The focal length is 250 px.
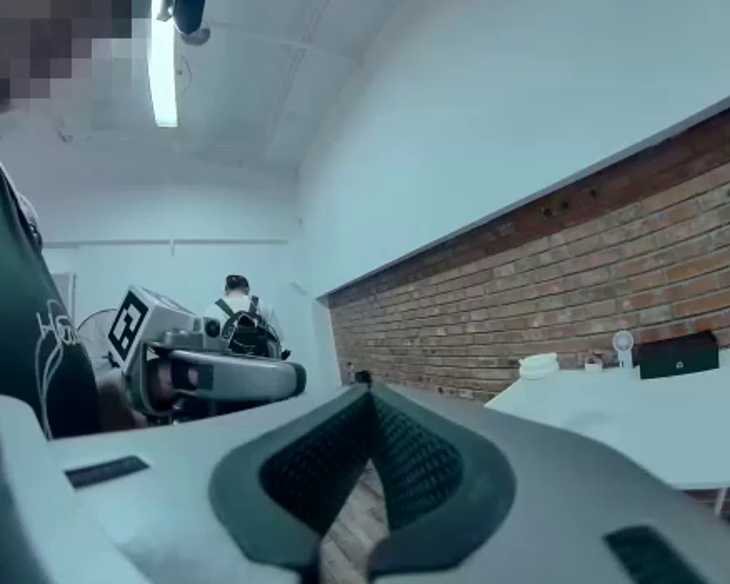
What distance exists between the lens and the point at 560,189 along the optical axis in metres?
0.751

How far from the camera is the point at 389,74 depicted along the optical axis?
1.279 metres

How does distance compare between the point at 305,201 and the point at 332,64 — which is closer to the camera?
the point at 332,64

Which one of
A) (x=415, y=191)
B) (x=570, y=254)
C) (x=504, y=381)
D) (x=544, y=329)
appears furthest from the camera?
(x=415, y=191)

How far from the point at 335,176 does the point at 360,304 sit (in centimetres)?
115.6

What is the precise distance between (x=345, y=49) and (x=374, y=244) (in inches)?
62.69

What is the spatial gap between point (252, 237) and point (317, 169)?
3.400 feet

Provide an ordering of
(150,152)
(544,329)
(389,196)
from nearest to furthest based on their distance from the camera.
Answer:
(544,329)
(389,196)
(150,152)

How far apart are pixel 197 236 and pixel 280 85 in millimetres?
1698

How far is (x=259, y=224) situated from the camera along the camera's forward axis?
2.655 m

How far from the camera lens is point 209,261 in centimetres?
234.0

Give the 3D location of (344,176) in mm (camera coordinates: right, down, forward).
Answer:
(-178, -950, 1916)

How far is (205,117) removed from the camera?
6.052 ft

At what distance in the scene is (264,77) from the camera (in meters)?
1.572

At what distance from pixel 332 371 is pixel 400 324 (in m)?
1.317

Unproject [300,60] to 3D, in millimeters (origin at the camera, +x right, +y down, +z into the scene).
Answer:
(-542, -1828, 1480)

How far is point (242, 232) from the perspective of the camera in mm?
2546

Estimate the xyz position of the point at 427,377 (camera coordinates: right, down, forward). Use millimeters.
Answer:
(386, 544, 1533)

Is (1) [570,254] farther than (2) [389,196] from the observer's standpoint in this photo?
No

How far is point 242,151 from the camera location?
2448 millimetres

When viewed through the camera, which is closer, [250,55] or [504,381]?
[504,381]

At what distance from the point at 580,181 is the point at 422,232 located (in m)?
0.757

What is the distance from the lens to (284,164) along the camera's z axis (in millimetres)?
2847
